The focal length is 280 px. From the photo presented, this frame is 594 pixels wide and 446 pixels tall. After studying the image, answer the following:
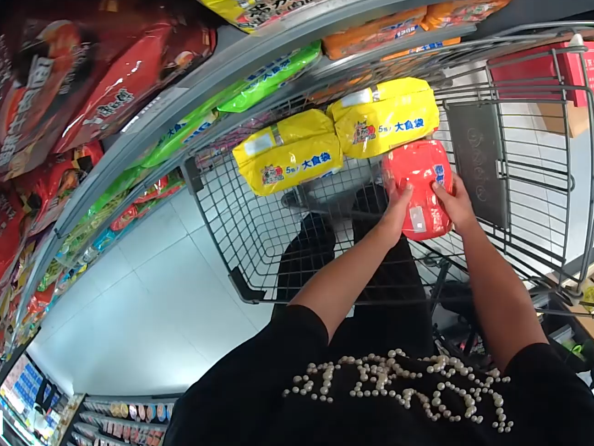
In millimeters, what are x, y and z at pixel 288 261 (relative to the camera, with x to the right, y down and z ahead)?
(-24, 107, 787)

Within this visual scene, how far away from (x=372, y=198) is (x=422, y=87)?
359 millimetres

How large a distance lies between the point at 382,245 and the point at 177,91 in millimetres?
429

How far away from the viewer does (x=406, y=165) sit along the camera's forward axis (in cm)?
57.6

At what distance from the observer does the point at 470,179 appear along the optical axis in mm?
528

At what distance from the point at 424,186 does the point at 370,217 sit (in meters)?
0.237

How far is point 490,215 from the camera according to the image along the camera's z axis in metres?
0.498

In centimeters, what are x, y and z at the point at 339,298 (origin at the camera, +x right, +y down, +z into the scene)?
(6.4, 11.5, 41.9)

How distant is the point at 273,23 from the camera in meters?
0.228

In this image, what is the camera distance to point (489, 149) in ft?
1.422

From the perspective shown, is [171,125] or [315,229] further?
[315,229]

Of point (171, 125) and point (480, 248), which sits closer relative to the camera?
point (171, 125)

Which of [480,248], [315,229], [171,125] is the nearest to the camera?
[171,125]

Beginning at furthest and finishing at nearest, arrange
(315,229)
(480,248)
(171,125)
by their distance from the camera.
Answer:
(315,229)
(480,248)
(171,125)

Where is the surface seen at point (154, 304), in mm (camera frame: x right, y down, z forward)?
(-1101, 572, 1860)

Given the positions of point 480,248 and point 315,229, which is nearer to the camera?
point 480,248

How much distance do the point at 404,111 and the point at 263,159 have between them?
1.035 ft

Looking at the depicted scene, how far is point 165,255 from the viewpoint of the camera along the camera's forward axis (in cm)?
161.3

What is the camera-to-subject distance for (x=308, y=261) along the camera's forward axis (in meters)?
0.760

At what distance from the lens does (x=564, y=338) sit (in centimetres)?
90.7

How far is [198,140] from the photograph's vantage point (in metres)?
0.645

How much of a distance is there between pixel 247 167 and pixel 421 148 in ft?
1.225

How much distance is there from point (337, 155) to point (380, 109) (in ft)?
0.447
